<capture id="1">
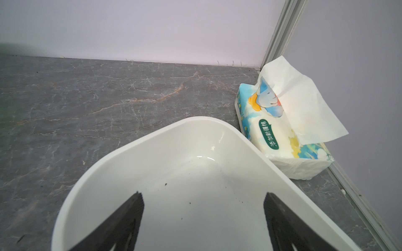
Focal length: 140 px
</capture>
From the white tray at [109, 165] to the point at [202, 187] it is 10.5 cm.
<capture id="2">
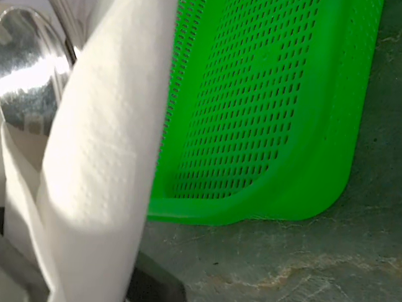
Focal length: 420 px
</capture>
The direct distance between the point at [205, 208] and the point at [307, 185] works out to 6.6 cm.
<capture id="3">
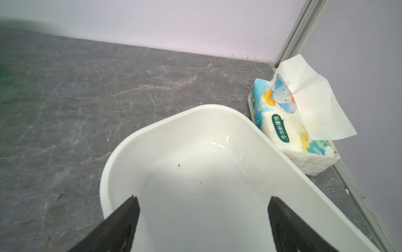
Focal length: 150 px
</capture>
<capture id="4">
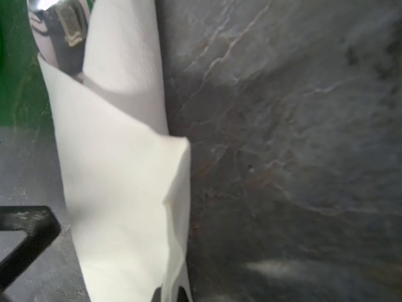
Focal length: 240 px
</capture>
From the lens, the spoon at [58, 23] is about 10.2 cm away.
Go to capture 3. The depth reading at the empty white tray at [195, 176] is 19.6 cm.
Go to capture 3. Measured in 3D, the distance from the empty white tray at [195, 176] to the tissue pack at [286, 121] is 14.0 cm.
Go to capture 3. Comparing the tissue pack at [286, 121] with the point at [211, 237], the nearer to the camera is the point at [211, 237].
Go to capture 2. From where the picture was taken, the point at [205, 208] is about 28.7 cm away.
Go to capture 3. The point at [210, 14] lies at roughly 36.4 cm from the camera.
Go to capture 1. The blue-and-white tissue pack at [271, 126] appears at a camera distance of 18.2 cm.
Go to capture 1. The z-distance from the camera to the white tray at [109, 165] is 12.5 cm.
